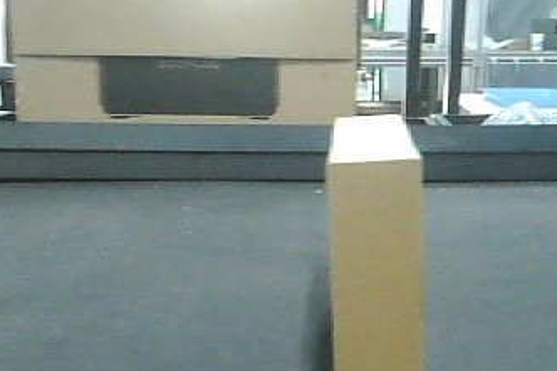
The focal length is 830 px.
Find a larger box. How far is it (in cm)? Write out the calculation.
Pixel: (121, 37)
Edges: (11, 37), (358, 42)
Size in pixels = sqrt((358 - 11)^2 + (42 - 37)^2) = 347 px
Real size ≈ 45.0 cm
Depth = focal length * real size / size in pixels = 830 * 45.0 / 347 = 107.6 cm
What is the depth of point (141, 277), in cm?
74.8
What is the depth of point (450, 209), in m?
1.01
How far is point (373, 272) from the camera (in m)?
0.46
